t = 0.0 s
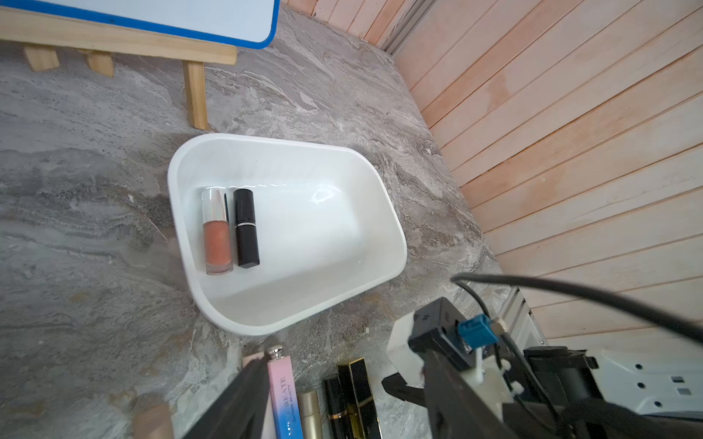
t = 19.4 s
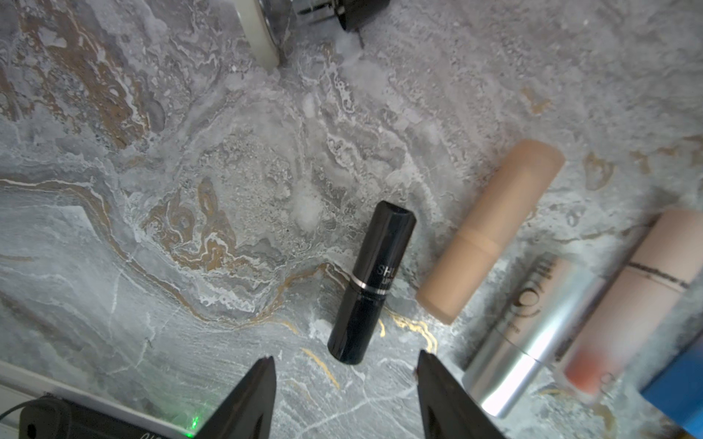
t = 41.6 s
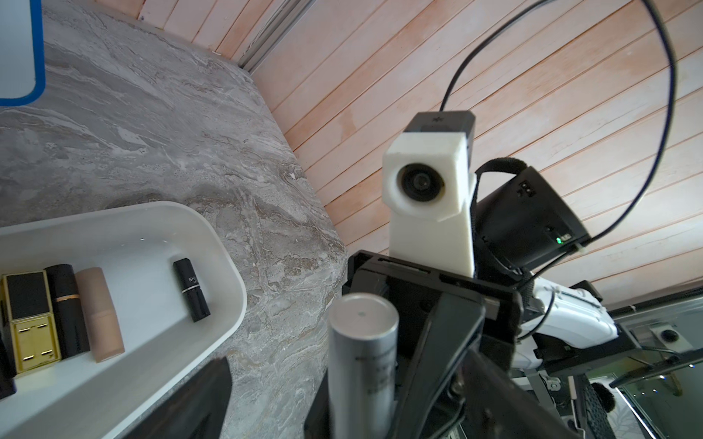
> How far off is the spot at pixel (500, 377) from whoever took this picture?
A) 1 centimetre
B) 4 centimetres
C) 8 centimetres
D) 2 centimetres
C) 8 centimetres
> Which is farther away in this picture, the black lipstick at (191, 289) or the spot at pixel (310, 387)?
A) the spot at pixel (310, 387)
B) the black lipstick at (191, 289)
A) the spot at pixel (310, 387)
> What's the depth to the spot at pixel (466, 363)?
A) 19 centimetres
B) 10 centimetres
B) 10 centimetres
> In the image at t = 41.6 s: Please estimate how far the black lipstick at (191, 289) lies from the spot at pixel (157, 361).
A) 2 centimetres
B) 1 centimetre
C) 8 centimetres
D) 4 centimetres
C) 8 centimetres
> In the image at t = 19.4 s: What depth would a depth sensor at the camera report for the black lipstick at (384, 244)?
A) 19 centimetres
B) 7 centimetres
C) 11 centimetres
C) 11 centimetres
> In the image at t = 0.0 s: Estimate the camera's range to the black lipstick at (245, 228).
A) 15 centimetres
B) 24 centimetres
B) 24 centimetres
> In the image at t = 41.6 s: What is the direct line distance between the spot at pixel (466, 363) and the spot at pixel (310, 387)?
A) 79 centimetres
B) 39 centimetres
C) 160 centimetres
B) 39 centimetres
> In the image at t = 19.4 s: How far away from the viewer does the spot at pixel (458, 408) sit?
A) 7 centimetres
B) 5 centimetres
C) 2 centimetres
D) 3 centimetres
A) 7 centimetres
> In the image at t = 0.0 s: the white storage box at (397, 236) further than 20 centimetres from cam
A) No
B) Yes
B) Yes
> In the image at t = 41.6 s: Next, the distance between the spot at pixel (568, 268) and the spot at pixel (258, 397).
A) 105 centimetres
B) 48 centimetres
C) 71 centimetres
C) 71 centimetres
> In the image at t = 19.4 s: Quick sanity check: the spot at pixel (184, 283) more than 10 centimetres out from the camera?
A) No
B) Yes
B) Yes
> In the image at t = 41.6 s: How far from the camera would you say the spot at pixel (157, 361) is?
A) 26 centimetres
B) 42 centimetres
A) 26 centimetres
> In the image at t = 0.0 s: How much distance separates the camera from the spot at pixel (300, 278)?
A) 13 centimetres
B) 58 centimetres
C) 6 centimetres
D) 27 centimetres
D) 27 centimetres
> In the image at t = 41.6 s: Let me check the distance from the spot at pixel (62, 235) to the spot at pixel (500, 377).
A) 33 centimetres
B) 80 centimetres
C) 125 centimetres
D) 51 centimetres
A) 33 centimetres
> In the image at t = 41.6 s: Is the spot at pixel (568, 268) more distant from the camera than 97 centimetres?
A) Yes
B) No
B) No
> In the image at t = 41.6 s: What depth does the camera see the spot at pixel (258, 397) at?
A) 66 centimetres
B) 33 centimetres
B) 33 centimetres
